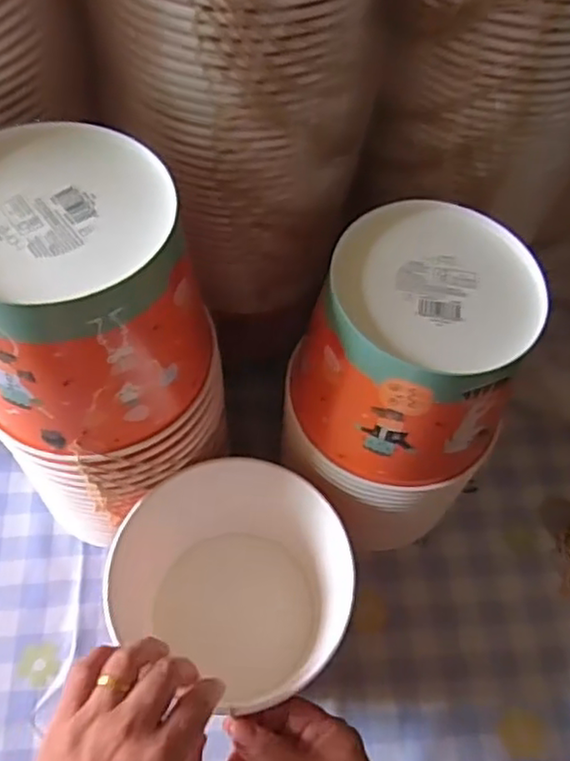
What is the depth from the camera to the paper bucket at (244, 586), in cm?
51.6
